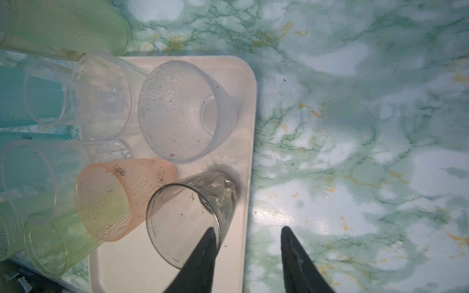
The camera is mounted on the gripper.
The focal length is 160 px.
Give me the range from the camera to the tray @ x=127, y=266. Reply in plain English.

Relative to the camera, the tray @ x=127, y=266 sits at a depth of 0.271 meters.

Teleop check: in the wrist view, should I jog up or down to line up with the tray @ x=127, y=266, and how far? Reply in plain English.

From the hand camera's perspective, the tray @ x=127, y=266 is offset from the gripper centerline by 0.207 meters down.

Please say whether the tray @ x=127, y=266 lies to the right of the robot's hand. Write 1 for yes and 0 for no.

0

